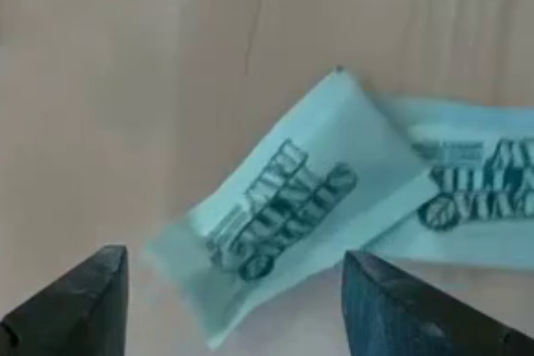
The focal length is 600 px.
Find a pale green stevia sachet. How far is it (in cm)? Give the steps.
Pixel: (330, 180)
Edge pixels: (173, 279), (393, 128)
Apparent size = √((393 − 173)² + (279 − 128)²) = 267 px
Real size ≈ 5.8 cm
Distance = focal length × real size / apparent size = 600 × 5.8 / 267 = 13.0 cm
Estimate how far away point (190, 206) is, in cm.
13.8
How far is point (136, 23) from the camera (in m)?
0.13
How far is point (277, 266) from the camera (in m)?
0.13
